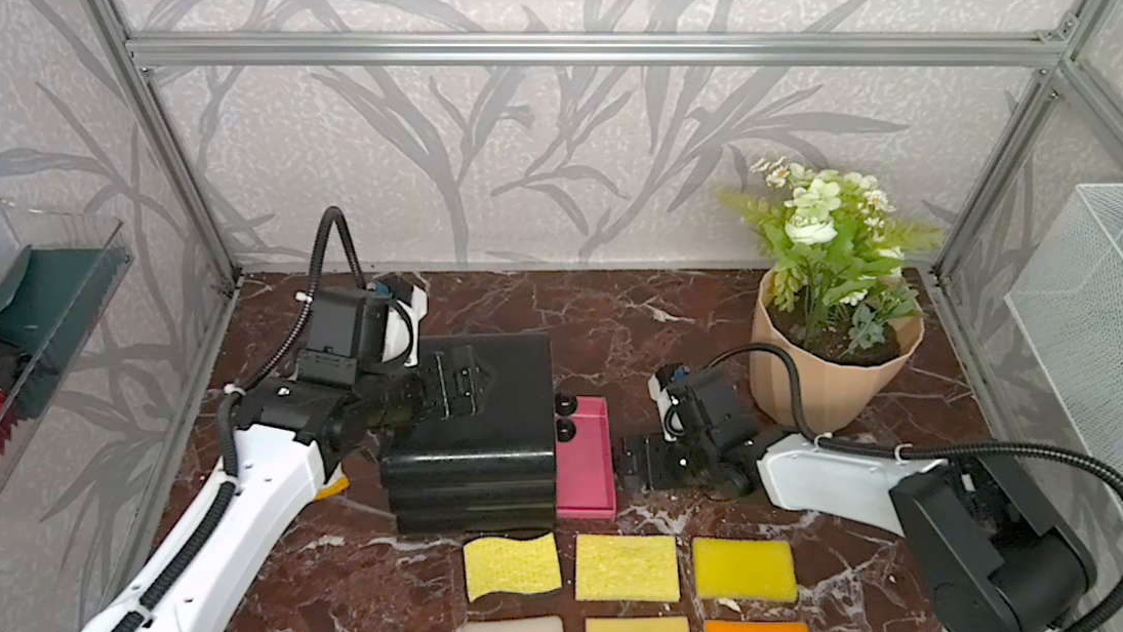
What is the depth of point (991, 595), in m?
0.49
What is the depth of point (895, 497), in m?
0.52
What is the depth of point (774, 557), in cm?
90.9
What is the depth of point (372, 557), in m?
0.92
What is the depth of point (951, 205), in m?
1.19
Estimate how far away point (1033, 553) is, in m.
0.51
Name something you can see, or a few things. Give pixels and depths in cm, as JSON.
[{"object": "wavy yellow cloth sponge", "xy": [492, 564], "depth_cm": 89.4}, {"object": "yellow cellulose sponge", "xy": [607, 567], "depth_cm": 90.1}, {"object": "bright yellow foam sponge", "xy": [763, 570], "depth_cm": 90.1}, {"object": "green artificial plant", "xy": [820, 233], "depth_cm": 85.2}]
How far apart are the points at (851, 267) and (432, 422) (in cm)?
49.8
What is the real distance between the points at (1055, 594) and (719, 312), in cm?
71.4
